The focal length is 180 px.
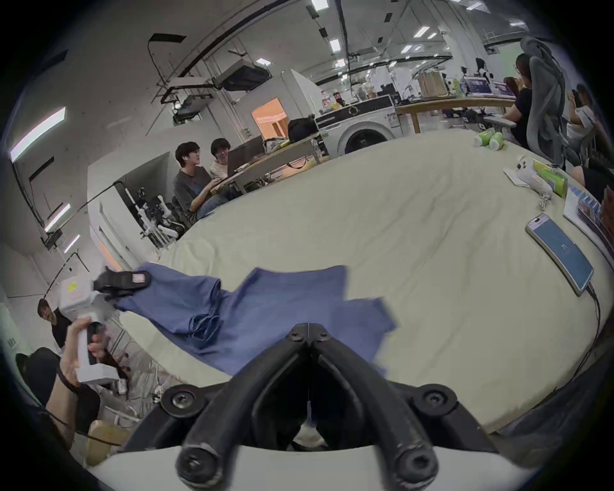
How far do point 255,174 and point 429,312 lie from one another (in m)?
1.537

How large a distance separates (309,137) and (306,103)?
17.386 ft

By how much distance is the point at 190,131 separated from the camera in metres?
4.186

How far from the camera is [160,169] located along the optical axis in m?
3.981

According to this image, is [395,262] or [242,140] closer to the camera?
[395,262]

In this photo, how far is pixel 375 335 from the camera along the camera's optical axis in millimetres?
169

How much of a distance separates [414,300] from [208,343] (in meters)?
0.293

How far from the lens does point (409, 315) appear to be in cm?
16.8

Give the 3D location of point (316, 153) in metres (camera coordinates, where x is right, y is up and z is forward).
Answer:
(0.072, 0.737, 1.329)

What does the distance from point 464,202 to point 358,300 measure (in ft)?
0.894

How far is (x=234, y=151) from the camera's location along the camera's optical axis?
1.283 meters

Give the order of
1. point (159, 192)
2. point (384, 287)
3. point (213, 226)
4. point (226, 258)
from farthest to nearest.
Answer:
1. point (159, 192)
2. point (213, 226)
3. point (226, 258)
4. point (384, 287)

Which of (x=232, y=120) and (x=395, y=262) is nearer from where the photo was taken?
(x=395, y=262)

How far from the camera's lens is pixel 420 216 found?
27.8cm

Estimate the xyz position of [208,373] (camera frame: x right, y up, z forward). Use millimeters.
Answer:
(-148, -190, 202)

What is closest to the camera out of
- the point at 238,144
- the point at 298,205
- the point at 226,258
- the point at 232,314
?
the point at 232,314

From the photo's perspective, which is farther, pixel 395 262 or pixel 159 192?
pixel 159 192

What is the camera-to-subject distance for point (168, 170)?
158.11 inches

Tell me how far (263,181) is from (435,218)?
1882mm

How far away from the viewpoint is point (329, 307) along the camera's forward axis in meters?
0.217

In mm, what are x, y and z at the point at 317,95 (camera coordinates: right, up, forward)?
(394, 5894, 5557)

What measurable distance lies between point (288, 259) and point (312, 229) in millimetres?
92

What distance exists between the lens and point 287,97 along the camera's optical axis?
4633 millimetres
